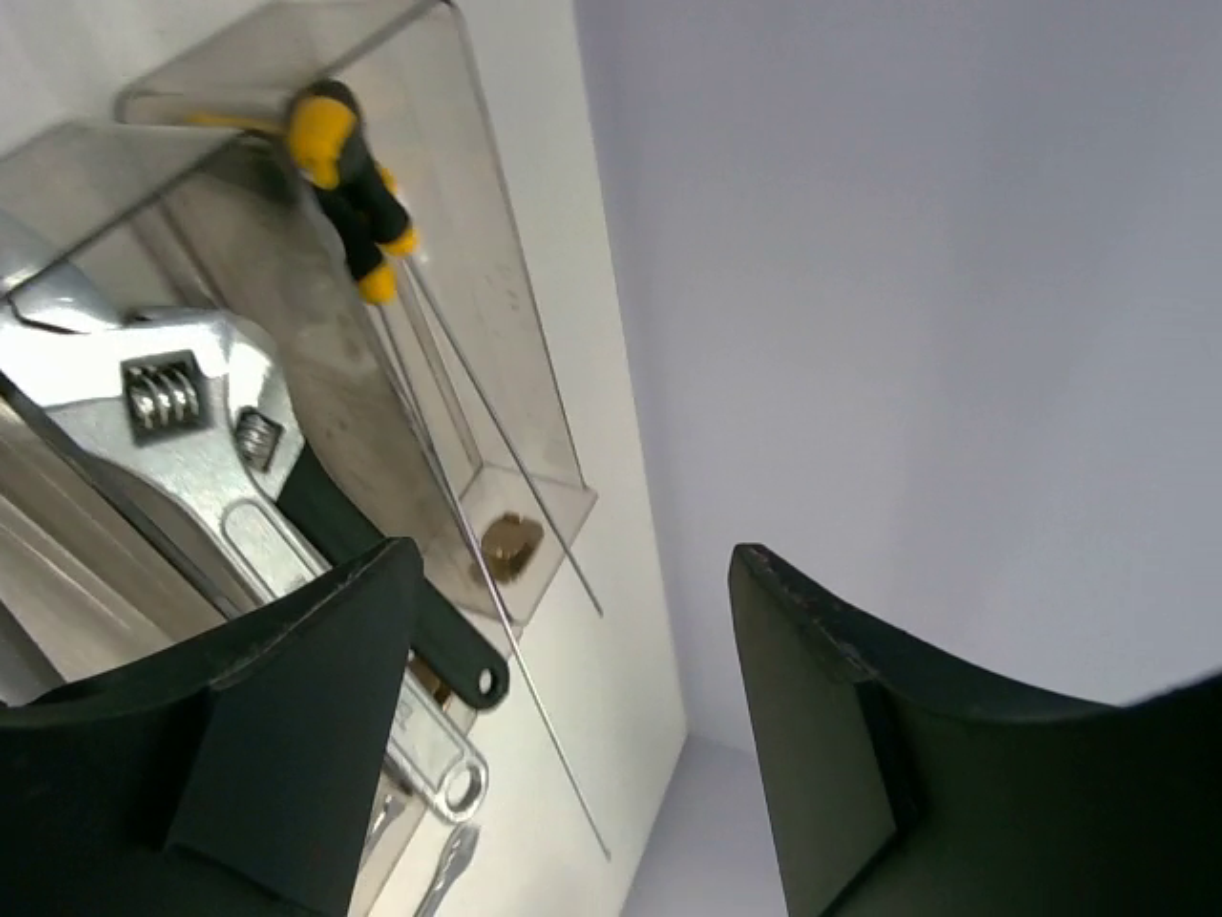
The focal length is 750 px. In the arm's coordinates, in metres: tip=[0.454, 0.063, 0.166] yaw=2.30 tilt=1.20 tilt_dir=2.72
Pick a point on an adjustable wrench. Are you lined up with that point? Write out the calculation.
Adjustable wrench: pixel (182, 409)
Spot straight below the gripper: (154, 447)
Gap right in the image ≈ 0.010 m
Gap up in the image ≈ 0.007 m
Image right, in the arm's axes = (cos(yaw), sin(yaw)) = (cos(2.30), sin(2.30)) = (-0.666, 0.746)
Image up, in the arm's axes = (-sin(yaw), cos(yaw)) = (-0.746, -0.666)
Move = gap right × image right + gap up × image up = 0.010 × (-0.666, 0.746) + 0.007 × (-0.746, -0.666) = (-0.012, 0.003) m
Goal = tip + move = (0.454, 0.063) + (-0.012, 0.003) = (0.442, 0.066) m
Length of the move = √((-0.012)² + 0.003²) = 0.012 m
Lined up (within 0.02 m)? 0.012 < 0.02, so yes
